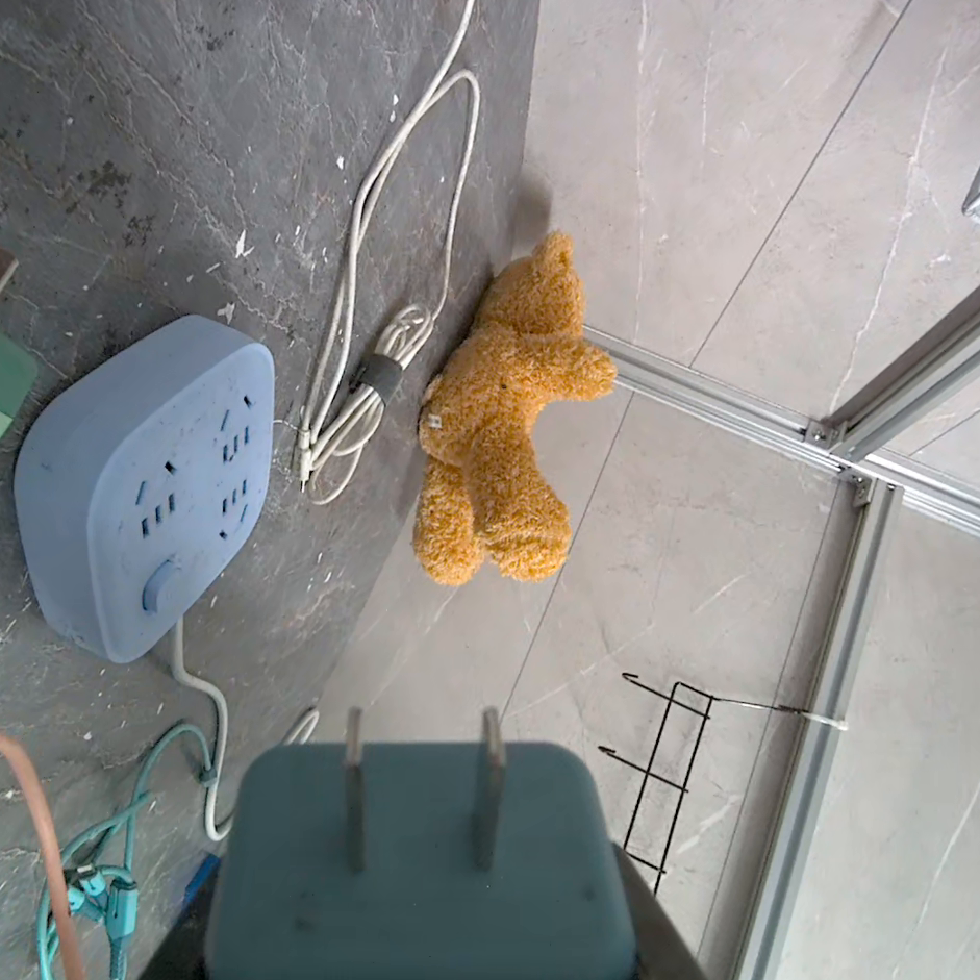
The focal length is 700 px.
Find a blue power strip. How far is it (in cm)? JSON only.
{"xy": [141, 487], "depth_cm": 20.8}
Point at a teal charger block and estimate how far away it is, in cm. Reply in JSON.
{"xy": [418, 931], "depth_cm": 6.8}
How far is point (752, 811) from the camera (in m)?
0.699
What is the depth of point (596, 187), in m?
0.647
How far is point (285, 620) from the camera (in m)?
0.496
